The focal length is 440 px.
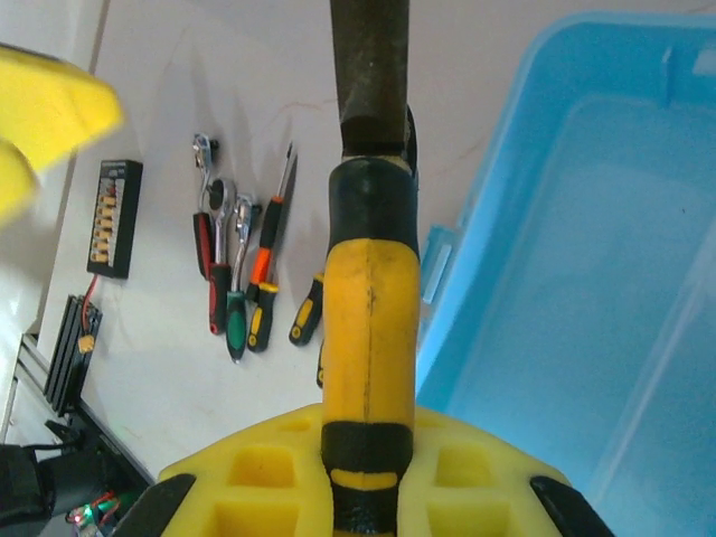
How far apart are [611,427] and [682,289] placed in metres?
0.082

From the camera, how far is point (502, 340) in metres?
0.271

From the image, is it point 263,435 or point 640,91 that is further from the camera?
point 640,91

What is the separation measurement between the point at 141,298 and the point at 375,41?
1.686 feet

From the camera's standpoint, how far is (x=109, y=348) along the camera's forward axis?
1.779 ft

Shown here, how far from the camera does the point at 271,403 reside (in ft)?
1.249

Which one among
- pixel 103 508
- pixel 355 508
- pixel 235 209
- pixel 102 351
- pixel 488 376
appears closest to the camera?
pixel 355 508

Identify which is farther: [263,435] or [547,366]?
[547,366]

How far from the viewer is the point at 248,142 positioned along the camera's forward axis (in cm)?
42.1

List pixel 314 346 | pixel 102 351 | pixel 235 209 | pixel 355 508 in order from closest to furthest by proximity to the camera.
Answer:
pixel 355 508 < pixel 314 346 < pixel 235 209 < pixel 102 351

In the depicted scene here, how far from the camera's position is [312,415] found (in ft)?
0.273

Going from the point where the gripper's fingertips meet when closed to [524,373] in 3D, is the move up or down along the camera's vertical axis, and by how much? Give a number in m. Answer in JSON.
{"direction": "down", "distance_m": 0.029}

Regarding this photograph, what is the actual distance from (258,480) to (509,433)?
0.230 m

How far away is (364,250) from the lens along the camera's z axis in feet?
0.214

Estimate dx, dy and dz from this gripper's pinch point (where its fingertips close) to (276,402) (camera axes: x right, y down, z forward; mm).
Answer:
(-69, 81, 282)

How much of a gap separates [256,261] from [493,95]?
230 mm

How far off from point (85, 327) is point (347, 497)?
590mm

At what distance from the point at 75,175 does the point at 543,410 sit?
677mm

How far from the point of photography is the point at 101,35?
61.7cm

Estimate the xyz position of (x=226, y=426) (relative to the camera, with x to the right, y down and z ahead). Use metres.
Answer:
(-0.121, 0.149, 0.411)

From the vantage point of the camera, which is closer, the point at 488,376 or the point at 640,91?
the point at 640,91

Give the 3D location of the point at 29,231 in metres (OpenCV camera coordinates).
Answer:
(-0.495, -0.057, 0.660)

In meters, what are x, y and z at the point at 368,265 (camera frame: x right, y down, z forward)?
(0.002, 0.000, 0.065)

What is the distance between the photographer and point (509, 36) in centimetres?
28.4

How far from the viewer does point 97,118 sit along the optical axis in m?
0.191

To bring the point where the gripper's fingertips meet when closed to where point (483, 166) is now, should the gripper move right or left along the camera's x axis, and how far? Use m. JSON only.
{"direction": "right", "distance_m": 0.061}

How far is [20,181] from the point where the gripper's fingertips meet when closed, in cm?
11.4
